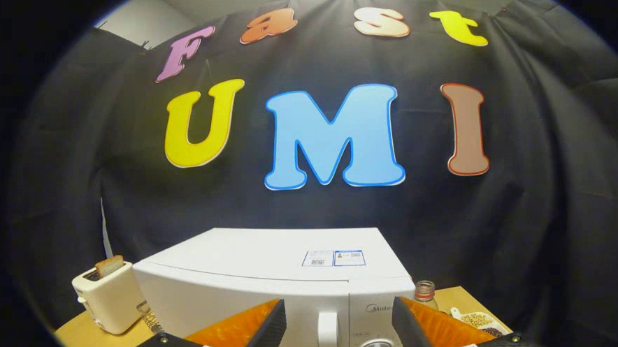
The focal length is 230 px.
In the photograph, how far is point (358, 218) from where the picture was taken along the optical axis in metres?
0.548

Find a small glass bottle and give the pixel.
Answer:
[424, 291]

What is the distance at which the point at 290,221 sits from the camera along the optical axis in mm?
577

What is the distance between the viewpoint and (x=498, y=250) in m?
0.453

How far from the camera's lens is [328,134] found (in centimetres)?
57.4

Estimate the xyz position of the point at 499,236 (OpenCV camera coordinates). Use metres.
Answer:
(0.532, 0.180, 0.457)

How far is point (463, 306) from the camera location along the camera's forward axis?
0.368m

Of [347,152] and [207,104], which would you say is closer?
[347,152]

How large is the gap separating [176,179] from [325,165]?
466 millimetres

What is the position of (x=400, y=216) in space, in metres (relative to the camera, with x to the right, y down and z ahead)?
(0.230, 0.119, 0.532)

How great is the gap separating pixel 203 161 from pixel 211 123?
134 millimetres

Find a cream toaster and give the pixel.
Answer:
[105, 297]

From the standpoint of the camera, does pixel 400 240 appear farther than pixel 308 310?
Yes

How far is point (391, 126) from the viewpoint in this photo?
54.7 cm

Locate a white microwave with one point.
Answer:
(280, 279)

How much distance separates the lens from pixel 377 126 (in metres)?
0.554

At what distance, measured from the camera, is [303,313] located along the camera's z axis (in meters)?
0.187

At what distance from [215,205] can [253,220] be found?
128 mm

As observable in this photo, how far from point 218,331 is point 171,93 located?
888mm
